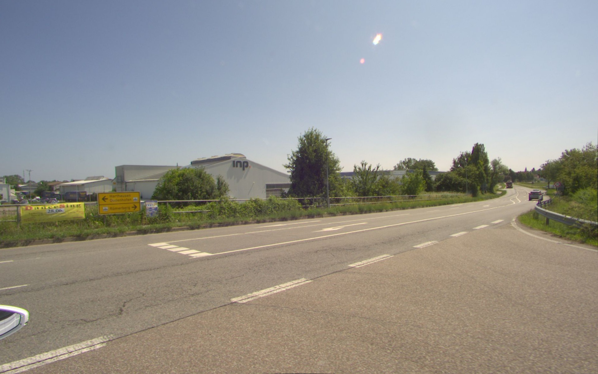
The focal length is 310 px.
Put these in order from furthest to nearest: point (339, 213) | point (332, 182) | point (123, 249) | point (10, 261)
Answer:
1. point (332, 182)
2. point (339, 213)
3. point (123, 249)
4. point (10, 261)

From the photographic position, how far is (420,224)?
15036mm

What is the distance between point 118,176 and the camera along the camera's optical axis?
65150mm

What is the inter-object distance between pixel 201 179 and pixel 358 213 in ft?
50.8

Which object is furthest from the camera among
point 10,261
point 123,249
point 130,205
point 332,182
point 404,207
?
point 404,207

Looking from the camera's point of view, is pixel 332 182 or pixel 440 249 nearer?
pixel 440 249

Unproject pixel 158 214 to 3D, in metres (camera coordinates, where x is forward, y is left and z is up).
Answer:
(16.26, 7.46, -1.11)

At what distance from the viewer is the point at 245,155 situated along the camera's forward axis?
6003 centimetres

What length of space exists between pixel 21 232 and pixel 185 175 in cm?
1870

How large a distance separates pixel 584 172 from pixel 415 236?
47.6 m

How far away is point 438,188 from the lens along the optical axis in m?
68.4

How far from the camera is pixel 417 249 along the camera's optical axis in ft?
27.0

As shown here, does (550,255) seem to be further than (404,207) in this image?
No

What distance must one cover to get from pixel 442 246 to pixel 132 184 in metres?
61.8

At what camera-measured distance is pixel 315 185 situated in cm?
2735

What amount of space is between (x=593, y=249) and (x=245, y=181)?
54.4 m

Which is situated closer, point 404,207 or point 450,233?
point 450,233

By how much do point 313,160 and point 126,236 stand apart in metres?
16.6

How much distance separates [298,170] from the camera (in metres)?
26.9

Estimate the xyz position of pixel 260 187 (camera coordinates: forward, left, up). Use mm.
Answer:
(61846, 7818, 999)

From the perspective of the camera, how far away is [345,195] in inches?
1210

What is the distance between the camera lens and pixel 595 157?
44443 millimetres

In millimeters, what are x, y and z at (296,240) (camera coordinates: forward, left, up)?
(10098, 96, -1513)
